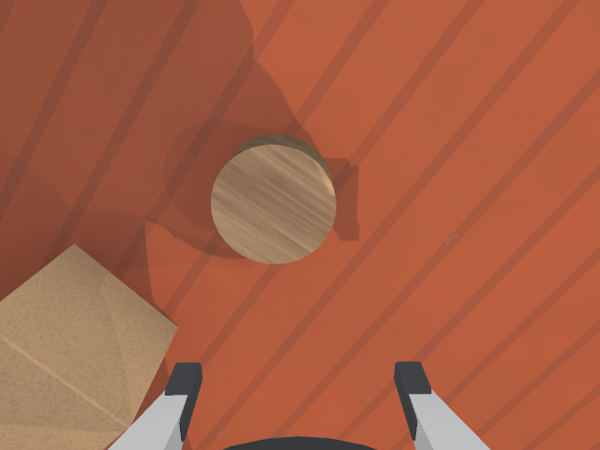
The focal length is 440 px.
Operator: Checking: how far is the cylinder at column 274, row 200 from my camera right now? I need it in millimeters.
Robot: Looks like 159 millimeters.
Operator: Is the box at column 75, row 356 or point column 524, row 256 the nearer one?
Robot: The box at column 75, row 356 is in front.
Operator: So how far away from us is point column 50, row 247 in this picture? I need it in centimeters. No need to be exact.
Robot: Its depth is about 19 centimeters.
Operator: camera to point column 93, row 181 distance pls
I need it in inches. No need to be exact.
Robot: Maybe 7 inches.
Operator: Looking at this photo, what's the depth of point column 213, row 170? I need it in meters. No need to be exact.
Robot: That's 0.18 meters.
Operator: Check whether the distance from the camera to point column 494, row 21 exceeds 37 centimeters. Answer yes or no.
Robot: no
